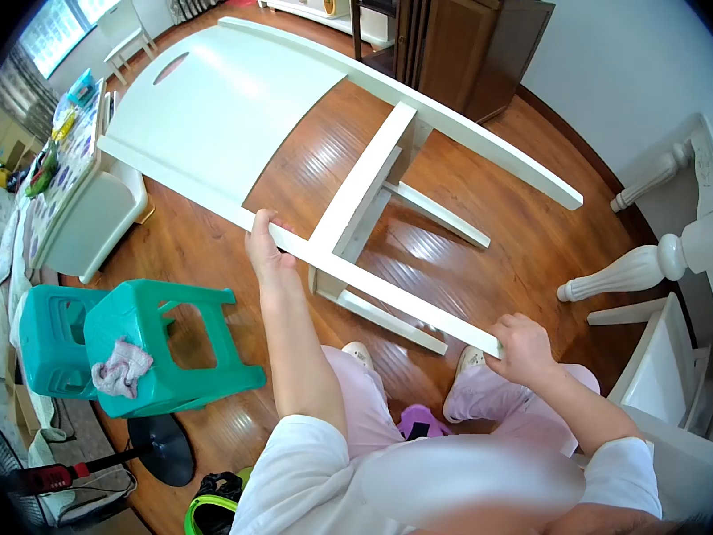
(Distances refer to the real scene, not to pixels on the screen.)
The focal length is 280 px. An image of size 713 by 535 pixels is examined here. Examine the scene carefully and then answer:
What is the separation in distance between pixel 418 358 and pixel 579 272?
76.5 centimetres

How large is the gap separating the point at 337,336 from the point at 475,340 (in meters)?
0.51

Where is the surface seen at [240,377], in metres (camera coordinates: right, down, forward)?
(-0.337, 0.313, 0.692)

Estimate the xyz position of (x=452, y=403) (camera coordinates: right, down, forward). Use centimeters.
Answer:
(27.6, 39.3, 68.7)

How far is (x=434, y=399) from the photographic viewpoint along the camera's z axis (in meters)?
0.77

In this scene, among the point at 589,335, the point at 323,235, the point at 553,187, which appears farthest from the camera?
the point at 589,335

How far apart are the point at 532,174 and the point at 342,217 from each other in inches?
15.43

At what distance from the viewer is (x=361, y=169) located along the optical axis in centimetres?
41.9

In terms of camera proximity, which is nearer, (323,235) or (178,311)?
(323,235)

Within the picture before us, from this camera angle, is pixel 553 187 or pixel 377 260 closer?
pixel 553 187

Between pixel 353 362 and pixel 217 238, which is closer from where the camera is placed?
pixel 353 362

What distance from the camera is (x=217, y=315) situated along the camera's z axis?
0.70m

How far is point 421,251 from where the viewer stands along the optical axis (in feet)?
2.87

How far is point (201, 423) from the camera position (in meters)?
0.74

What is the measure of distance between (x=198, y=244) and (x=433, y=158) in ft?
3.07

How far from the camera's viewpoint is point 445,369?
2.519ft

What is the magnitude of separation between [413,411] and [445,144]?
0.94m

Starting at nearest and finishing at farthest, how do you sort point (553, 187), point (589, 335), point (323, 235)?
point (323, 235), point (553, 187), point (589, 335)

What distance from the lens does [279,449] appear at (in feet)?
0.75

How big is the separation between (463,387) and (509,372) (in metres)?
0.40

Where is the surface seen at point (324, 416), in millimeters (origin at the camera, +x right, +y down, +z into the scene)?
(-41, 183, 302)

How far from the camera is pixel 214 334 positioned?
656 mm

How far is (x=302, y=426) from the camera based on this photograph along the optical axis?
0.26 m
